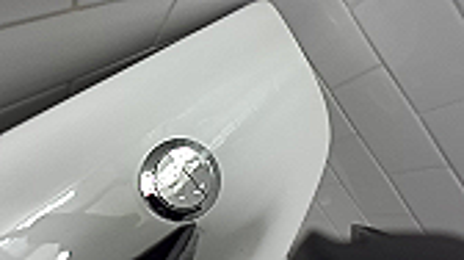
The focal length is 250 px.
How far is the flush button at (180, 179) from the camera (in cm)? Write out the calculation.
Actual size ≈ 6.0 cm
Edge pixels: (139, 179), (219, 179)
Size in the image = 219 − 139 = 80 px
Depth = focal length × actual size ÷ size in the image = 250 × 6.0 ÷ 80 = 18.8 cm
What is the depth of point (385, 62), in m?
0.297
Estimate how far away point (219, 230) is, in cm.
18.5
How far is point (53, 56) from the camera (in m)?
0.156
